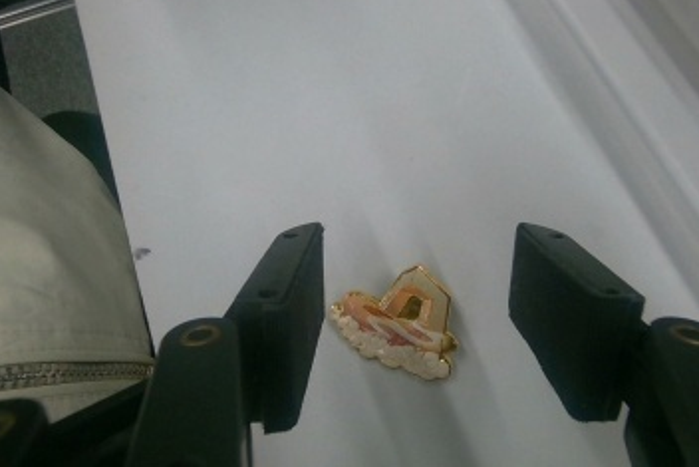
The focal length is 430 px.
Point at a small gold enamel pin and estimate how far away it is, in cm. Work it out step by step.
Pixel: (396, 322)
Edges: (357, 351), (447, 314)
Apparent span = sqrt((447 - 357)^2 + (351 - 314)^2) = 97 px
Physical span: about 2.9 cm
Depth = focal length * physical span / apparent span = 430 * 2.9 / 97 = 12.9 cm
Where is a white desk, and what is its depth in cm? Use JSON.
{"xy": [350, 118], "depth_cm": 15.4}
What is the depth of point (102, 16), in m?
0.174
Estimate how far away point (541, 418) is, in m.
0.122
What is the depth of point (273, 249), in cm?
8.9
